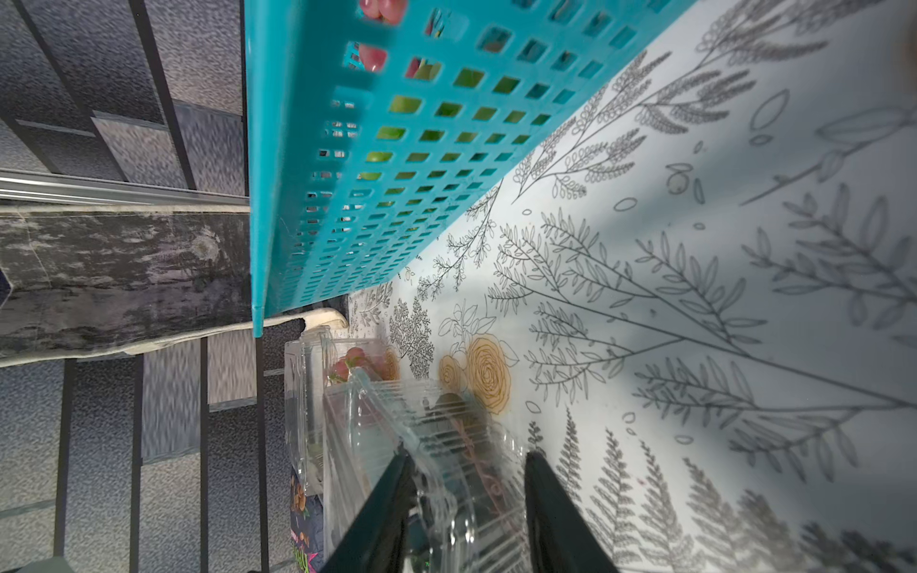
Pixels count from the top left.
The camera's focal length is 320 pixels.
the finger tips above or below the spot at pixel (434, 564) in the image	above
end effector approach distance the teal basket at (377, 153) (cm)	4.5
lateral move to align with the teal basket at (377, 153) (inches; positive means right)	-1.1
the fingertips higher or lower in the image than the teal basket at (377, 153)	lower
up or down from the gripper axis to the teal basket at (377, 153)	up
